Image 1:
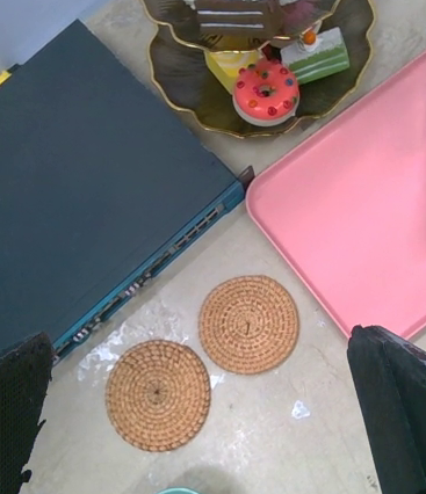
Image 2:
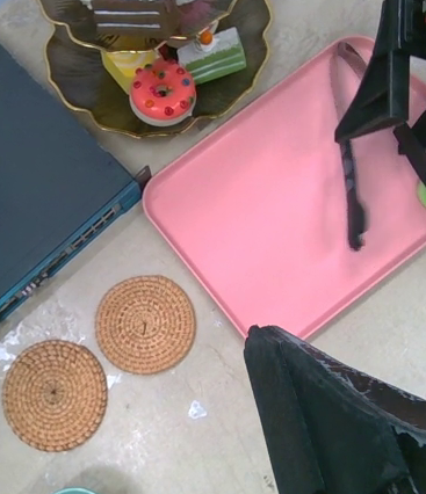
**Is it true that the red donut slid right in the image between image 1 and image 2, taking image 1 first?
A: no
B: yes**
A

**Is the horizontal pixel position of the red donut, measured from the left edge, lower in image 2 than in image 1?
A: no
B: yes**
B

